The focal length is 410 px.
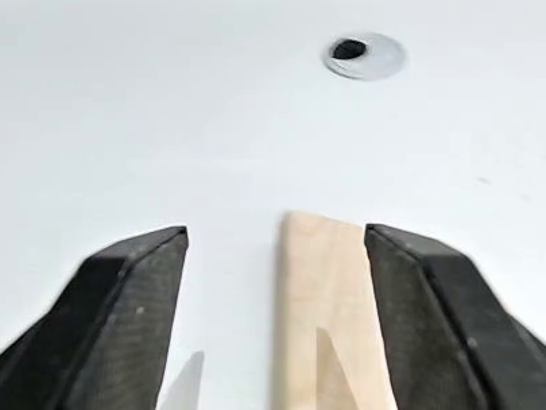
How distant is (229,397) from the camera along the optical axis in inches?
6.14

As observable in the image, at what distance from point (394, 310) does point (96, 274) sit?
57mm

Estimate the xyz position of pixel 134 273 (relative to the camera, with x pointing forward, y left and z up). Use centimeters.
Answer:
(7.1, 2.4, -1.2)

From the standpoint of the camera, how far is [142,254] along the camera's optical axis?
2.99 inches

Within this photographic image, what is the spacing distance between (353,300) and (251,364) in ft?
0.17

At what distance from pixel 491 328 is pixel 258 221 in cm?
15.4

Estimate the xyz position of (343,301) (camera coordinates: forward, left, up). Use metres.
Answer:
(0.178, -0.031, -0.042)

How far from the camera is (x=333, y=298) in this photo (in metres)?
0.18

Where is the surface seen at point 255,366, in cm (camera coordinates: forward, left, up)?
(16.3, 0.7, -6.4)

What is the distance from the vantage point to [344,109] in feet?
0.85

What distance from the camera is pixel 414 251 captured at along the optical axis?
7.5 cm

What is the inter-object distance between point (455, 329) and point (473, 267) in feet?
0.05

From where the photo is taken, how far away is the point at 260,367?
16.2 centimetres

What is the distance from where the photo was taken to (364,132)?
0.804ft

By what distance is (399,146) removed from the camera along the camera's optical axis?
9.31 inches

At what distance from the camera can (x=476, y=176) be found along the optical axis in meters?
0.22
